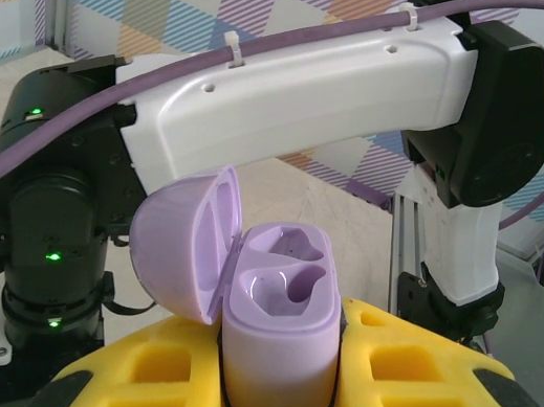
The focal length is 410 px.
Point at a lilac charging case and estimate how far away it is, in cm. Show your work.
Position in the image: (270, 279)
Edge pixels: (176, 181), (332, 391)
Size in pixels = sqrt((332 - 176)^2 + (391 - 181)^2) = 262 px
Real size ≈ 4.6 cm
Distance = focal length * real size / size in pixels = 410 * 4.6 / 262 = 7.2 cm
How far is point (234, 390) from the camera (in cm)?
6.9
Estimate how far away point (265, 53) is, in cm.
21.0
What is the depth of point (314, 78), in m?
0.199
